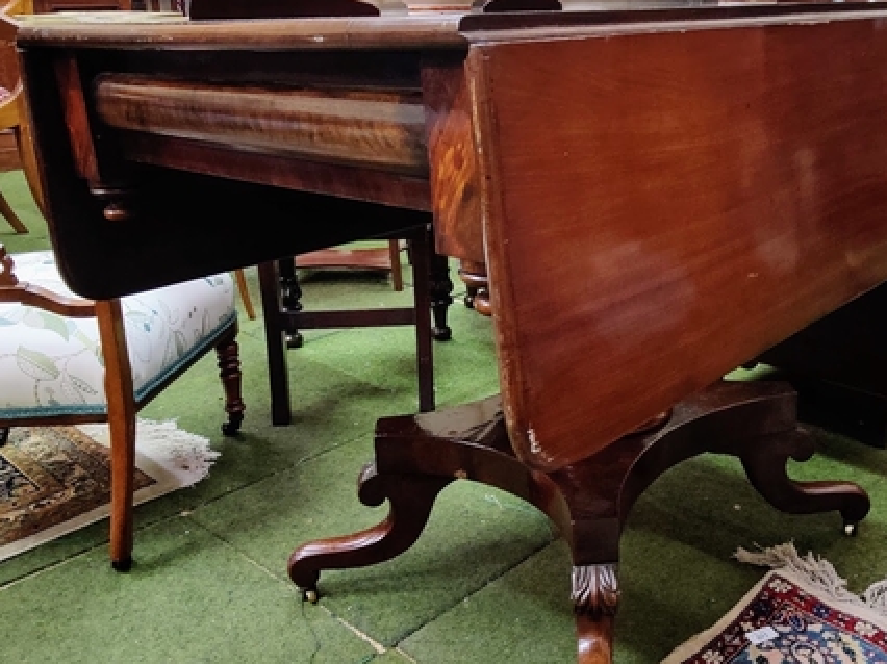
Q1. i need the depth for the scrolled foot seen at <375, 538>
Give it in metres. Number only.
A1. 1.63

